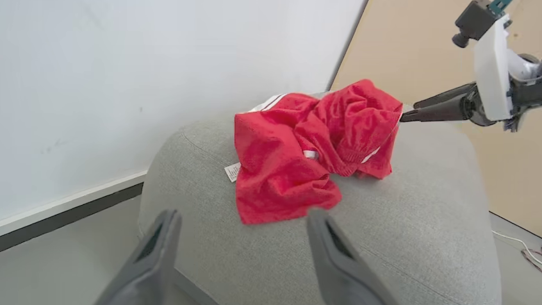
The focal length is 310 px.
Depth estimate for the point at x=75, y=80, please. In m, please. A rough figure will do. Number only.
0.54

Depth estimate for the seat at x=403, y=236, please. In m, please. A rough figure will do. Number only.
0.41

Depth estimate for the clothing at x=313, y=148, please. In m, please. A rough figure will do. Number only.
0.42

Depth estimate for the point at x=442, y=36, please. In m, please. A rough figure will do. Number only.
1.39

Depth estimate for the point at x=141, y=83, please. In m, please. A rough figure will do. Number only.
0.67

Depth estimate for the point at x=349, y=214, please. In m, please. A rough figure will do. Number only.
0.42

